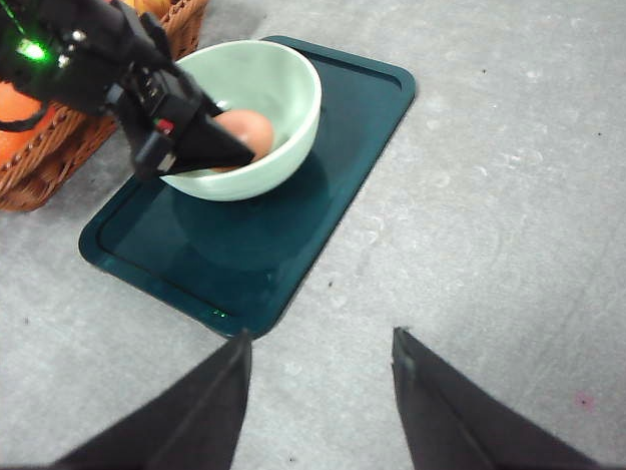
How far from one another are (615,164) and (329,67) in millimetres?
242

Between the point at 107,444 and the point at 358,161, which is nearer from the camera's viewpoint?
the point at 107,444

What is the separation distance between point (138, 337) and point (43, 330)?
0.07 meters

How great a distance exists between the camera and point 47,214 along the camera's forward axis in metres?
0.35

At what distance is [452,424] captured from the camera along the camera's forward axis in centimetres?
7.9

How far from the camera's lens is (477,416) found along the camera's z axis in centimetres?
8.0

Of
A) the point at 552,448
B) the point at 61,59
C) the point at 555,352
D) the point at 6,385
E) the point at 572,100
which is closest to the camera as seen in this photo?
the point at 552,448

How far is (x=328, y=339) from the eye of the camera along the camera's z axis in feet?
0.92

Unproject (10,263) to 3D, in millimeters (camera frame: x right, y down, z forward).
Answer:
(-219, 20, 333)

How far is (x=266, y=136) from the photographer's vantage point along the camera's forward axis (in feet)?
1.02

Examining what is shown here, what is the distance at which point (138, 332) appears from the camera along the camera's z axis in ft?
0.97

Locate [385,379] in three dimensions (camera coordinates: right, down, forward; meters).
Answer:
(0.042, 0.085, 0.266)

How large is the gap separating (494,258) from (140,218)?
25.2 centimetres

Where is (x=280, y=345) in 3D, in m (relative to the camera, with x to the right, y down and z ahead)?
(-0.020, 0.069, 0.282)

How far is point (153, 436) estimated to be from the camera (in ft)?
0.25

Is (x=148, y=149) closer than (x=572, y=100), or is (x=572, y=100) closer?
(x=148, y=149)

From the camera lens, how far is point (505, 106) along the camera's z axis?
1.207ft

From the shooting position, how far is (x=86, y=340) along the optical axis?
29.6 cm

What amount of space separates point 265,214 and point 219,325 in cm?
8.8

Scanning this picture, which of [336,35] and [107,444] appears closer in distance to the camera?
[107,444]

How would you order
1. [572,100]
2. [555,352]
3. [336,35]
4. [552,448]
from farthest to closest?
[336,35] > [572,100] > [555,352] > [552,448]

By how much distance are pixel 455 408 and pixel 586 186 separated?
0.30m
